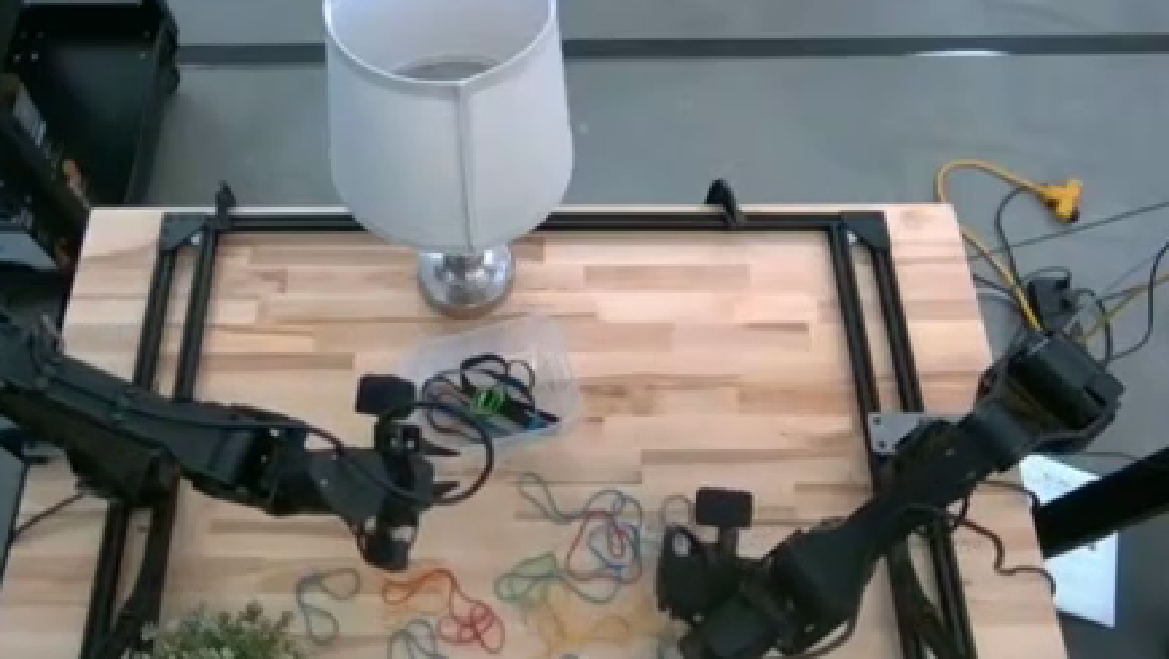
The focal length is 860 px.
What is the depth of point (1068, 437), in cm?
64.1
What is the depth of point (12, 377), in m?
0.661
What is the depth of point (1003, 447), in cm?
63.7
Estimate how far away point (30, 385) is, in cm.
66.6
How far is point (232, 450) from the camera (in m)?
0.717
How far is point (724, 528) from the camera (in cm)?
87.7
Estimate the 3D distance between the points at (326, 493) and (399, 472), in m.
0.093
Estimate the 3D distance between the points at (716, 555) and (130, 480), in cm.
61.3
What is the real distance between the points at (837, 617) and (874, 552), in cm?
6.4
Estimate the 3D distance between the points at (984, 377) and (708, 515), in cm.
29.4
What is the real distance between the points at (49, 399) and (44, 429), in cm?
16.3
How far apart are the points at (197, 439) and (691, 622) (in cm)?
48.1
